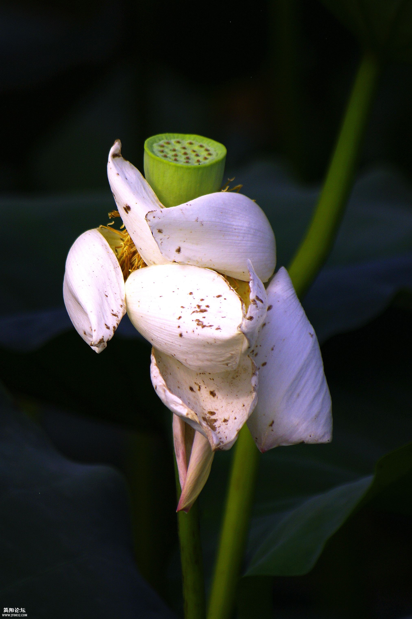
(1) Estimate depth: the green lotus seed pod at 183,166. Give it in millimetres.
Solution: 425
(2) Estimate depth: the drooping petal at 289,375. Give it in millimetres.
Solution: 416
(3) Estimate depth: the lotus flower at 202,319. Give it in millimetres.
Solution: 393
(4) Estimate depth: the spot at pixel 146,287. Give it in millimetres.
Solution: 414
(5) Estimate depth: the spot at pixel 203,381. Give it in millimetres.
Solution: 419
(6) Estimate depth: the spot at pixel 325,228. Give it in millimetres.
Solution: 567
